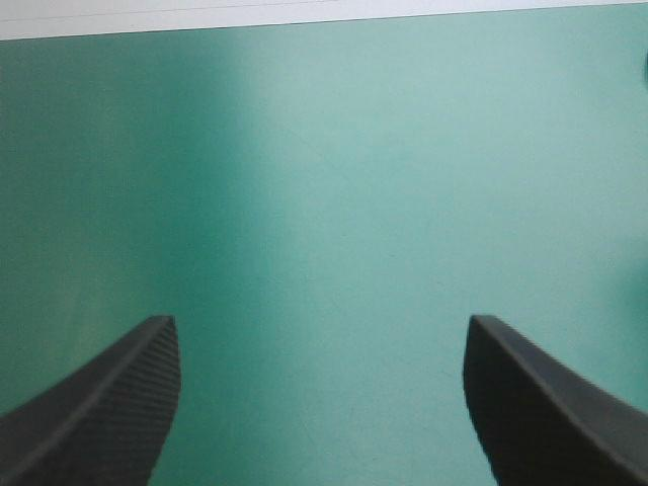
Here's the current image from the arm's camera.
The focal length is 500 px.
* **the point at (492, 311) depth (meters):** 0.391
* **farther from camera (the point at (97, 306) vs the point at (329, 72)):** point at (329, 72)
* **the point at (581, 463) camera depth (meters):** 0.071
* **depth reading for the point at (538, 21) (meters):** 0.687
